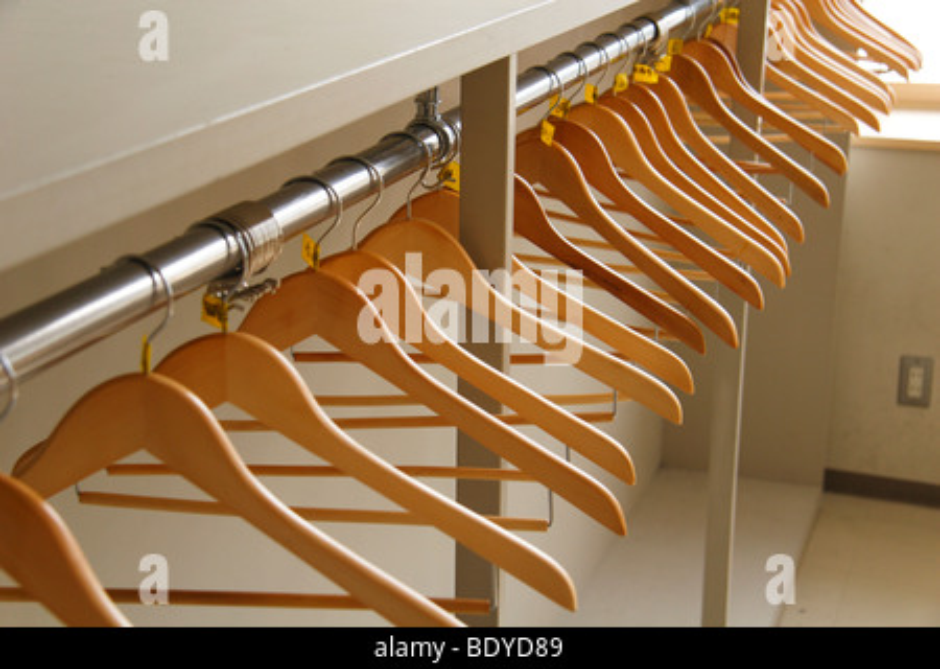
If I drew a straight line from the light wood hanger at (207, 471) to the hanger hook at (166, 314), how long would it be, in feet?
They're about 0.5ft apart.
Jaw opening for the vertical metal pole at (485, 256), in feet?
Around 0.1ft across.
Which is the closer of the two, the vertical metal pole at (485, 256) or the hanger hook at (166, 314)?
The hanger hook is closer to the camera.
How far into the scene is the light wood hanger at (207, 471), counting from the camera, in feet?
Somewhere near 4.4ft.
